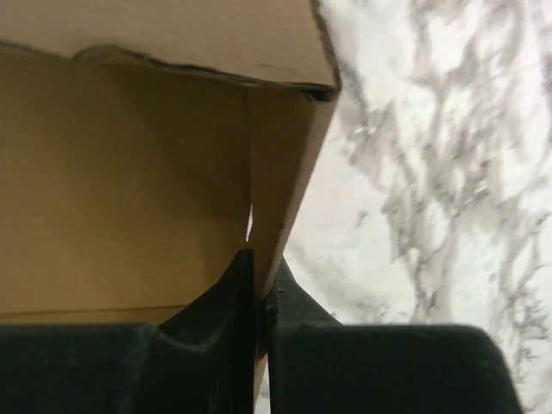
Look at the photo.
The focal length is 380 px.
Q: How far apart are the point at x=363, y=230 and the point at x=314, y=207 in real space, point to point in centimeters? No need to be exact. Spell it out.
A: four centimetres
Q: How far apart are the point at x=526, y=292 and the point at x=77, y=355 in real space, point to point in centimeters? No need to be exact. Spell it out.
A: forty centimetres
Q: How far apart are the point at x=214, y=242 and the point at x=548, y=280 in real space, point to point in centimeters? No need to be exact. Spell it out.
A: thirty-four centimetres
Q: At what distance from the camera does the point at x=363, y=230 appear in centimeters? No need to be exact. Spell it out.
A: twenty-six centimetres
